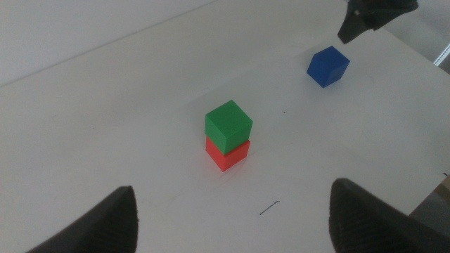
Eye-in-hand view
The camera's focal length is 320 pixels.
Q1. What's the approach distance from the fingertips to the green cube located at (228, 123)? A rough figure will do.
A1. 13 in.

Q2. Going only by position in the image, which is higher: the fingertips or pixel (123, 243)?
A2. The fingertips.

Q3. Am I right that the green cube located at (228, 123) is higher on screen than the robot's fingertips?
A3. Yes.

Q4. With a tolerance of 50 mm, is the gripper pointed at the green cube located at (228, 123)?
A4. No.

